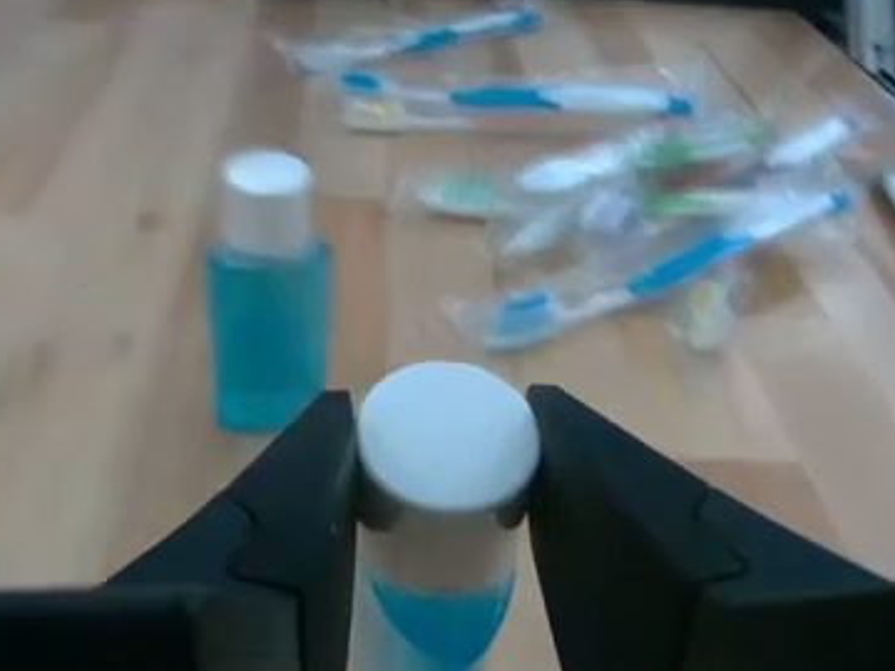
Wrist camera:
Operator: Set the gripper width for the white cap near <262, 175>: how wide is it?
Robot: 0.9 inches
